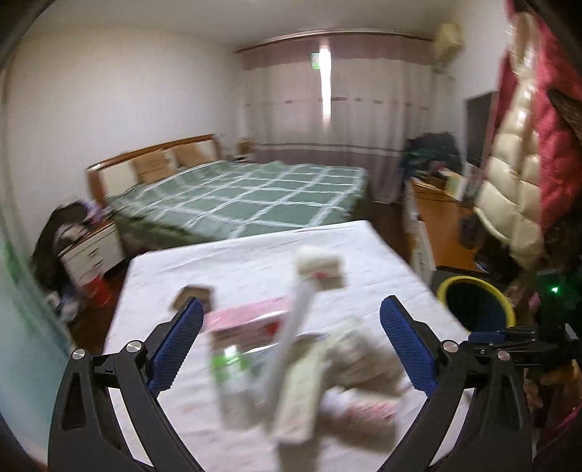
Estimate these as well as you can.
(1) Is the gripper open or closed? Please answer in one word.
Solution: Open
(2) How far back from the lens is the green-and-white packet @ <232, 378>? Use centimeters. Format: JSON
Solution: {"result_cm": 21.3}
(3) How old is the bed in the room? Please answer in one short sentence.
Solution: The age of the bed cannot be determined from the photo.
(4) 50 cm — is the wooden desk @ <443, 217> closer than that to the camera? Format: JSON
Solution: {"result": false}
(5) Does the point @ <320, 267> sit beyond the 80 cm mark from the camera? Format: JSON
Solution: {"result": false}
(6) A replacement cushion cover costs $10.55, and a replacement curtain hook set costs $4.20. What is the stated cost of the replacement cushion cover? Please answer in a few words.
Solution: It costs $10.55.
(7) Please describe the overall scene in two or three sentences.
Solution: The photo shows a bedroom with a bed under a green and white patterned cover and pale curtains behind it. In the foreground, an assortment of blurred items lies on a white surface, with dark gripper fingers on either side.
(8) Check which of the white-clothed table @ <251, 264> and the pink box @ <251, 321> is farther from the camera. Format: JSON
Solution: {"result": "white-clothed table"}
